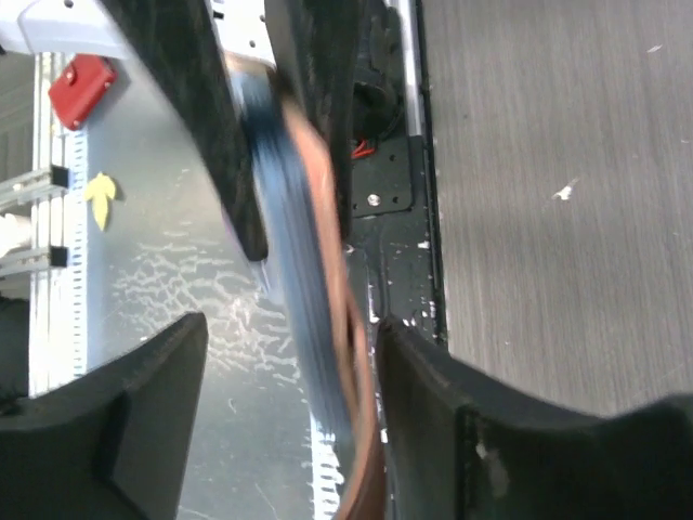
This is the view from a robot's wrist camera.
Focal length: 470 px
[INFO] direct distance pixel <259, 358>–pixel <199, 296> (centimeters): 10.5
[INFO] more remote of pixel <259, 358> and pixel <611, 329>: pixel <259, 358>
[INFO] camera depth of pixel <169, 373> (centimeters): 9.7
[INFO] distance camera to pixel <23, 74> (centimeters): 201.0
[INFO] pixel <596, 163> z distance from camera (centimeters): 38.6
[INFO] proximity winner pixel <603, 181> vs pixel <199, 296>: pixel <603, 181>
